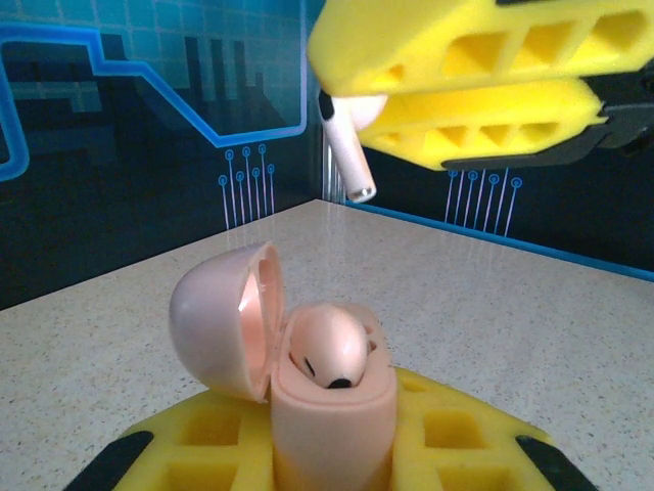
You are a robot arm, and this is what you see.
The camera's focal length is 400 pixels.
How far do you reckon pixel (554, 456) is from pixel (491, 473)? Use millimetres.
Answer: I'd say 10 mm.
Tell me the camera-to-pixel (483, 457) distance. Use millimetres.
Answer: Its depth is about 55 mm.
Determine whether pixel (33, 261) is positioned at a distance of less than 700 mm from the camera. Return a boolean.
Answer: true
